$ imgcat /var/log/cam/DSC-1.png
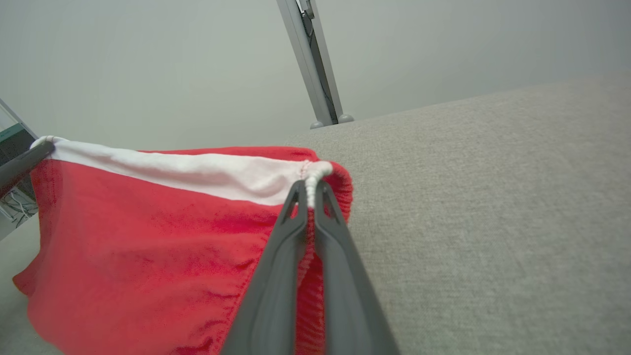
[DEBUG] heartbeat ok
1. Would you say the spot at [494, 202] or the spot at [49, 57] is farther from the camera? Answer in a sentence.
From the camera's viewpoint, the farther of the spot at [494, 202] and the spot at [49, 57] is the spot at [49, 57].
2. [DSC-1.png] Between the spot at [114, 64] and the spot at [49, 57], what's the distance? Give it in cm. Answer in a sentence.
Between the spot at [114, 64] and the spot at [49, 57], the distance is 21.0cm.
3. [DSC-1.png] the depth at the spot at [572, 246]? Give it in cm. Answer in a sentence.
From where the picture was taken, the spot at [572, 246] is about 11.7cm away.
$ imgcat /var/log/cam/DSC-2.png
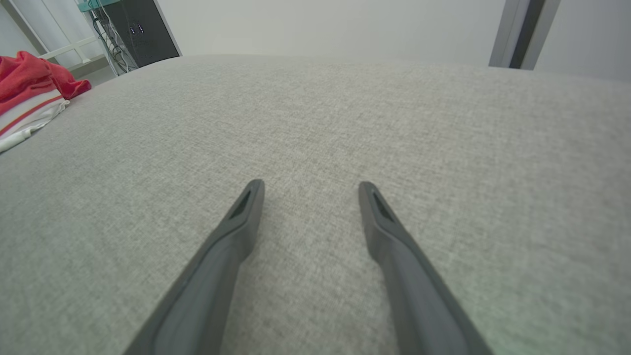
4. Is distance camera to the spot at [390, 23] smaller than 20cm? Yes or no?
no
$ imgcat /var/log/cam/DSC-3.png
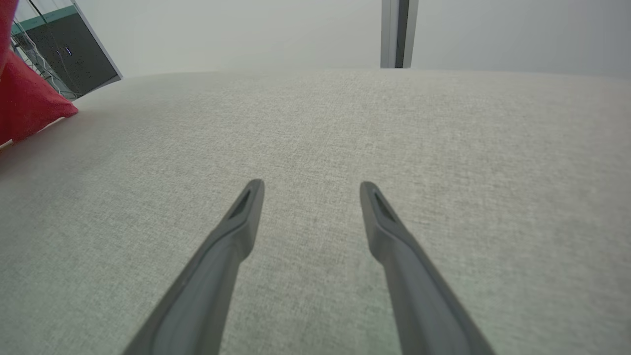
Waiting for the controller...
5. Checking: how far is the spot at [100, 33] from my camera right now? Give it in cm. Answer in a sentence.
Looking through the camera, the spot at [100, 33] is about 78.8cm away.
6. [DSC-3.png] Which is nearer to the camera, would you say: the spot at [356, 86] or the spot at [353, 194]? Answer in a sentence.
Between the spot at [353, 194] and the spot at [356, 86], the nearer to the camera turns out to be the spot at [353, 194].
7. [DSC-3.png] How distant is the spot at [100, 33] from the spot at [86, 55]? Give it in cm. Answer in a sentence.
The spot at [86, 55] and the spot at [100, 33] sit about 97.1cm from each other.
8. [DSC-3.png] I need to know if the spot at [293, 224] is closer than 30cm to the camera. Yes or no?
yes
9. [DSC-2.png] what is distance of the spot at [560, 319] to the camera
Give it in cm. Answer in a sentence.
Relative to the camera, the spot at [560, 319] sits at a depth of 6.2cm.
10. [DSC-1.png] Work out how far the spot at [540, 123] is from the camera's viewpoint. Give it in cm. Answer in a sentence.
The spot at [540, 123] lies at roughly 19.9cm from the camera.
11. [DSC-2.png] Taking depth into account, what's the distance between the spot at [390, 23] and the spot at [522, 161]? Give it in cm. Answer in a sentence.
The spot at [390, 23] and the spot at [522, 161] sit about 47.2cm from each other.
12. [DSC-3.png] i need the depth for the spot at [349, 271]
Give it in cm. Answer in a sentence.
The spot at [349, 271] has a depth from the camera of 11.8cm.
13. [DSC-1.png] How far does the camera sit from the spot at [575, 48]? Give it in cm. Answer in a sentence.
The range from the camera to the spot at [575, 48] is 44.5cm.
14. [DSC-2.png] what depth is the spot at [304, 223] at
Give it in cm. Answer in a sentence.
The range from the camera to the spot at [304, 223] is 9.8cm.
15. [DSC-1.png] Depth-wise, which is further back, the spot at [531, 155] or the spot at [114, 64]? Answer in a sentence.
Of the spot at [531, 155] and the spot at [114, 64], the more distant from the viewpoint is the spot at [114, 64].
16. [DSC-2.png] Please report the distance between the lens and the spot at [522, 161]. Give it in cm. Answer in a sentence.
The z-distance from the camera to the spot at [522, 161] is 10.4cm.
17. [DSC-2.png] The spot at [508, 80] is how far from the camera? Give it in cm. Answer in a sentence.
From where the picture was taken, the spot at [508, 80] is about 16.0cm away.
